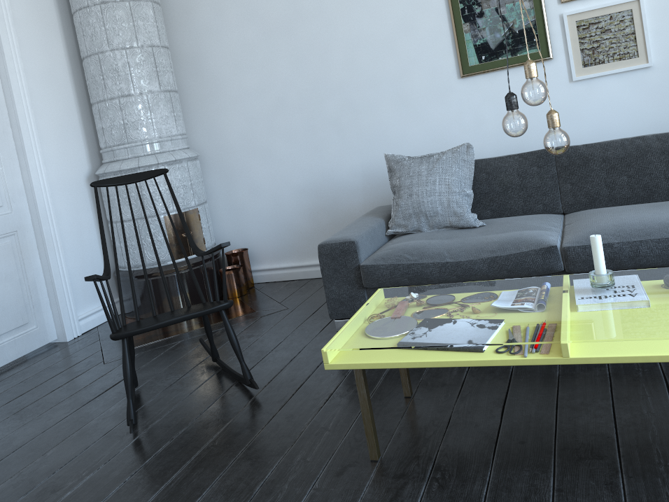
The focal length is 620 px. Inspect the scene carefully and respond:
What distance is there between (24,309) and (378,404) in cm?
256

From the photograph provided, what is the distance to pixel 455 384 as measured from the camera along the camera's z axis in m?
2.45

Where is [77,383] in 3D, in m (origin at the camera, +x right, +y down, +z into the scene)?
(-1.32, 0.67, 3.28)

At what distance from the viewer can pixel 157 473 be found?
2233 mm

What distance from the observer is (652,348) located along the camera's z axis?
1.62 m

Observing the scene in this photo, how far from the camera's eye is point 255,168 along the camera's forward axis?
4.50 metres

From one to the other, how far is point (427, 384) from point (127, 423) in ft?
3.91

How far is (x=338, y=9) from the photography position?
3.98 m

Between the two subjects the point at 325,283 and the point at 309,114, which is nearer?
the point at 325,283

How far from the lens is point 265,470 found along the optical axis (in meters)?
2.12

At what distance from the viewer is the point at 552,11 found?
3526 millimetres

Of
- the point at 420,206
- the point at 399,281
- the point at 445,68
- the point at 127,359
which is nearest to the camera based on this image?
the point at 127,359

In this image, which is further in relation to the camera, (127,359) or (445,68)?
(445,68)

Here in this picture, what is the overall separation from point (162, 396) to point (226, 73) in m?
2.46

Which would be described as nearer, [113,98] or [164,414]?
[164,414]

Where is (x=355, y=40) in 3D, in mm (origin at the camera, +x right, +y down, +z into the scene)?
(138, -1406, 3991)

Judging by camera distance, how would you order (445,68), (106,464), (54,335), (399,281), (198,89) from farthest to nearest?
(198,89), (54,335), (445,68), (399,281), (106,464)

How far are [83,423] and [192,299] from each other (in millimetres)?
1603

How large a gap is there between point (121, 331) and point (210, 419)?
0.51 metres

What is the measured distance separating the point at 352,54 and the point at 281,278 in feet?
5.61

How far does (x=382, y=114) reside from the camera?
13.3ft

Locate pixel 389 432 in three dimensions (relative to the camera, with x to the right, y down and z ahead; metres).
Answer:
(0.19, 0.61, 2.20)

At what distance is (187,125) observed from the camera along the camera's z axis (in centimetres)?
462
